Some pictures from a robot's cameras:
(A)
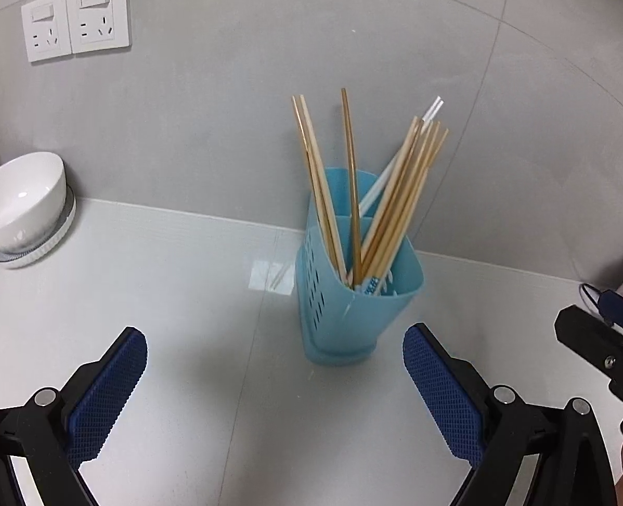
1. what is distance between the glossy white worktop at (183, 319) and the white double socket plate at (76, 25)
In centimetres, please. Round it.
36 centimeters.
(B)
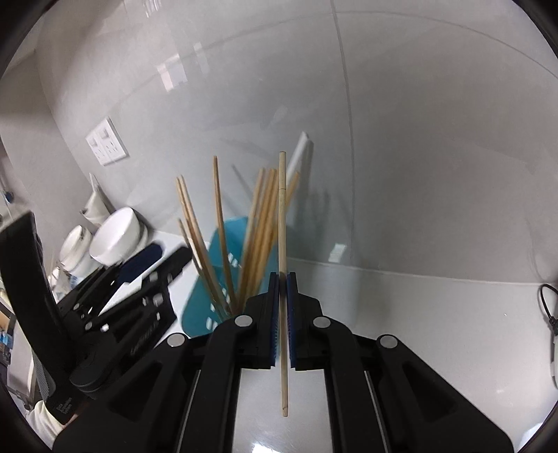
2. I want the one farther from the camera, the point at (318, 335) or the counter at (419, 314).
The counter at (419, 314).
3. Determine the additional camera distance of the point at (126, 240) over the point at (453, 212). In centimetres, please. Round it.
23 centimeters.
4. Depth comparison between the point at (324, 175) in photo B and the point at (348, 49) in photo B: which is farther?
The point at (324, 175) in photo B.
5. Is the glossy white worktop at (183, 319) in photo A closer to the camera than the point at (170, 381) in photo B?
Nope.
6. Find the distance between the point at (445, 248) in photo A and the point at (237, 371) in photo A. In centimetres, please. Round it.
33 centimeters.
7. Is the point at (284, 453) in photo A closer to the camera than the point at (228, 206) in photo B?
Yep.
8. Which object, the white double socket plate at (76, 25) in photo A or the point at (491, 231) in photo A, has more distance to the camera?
The point at (491, 231) in photo A.
